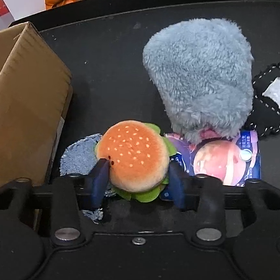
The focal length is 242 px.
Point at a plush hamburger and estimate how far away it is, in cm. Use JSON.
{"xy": [132, 158], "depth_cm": 14.3}
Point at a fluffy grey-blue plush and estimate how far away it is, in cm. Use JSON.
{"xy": [200, 81], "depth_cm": 14.5}
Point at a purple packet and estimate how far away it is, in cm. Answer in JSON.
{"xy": [226, 158], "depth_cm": 16.0}
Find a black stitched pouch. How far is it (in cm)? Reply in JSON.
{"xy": [277, 96], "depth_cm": 17.3}
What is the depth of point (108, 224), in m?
0.177
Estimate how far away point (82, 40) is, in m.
0.309
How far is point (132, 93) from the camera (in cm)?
24.0
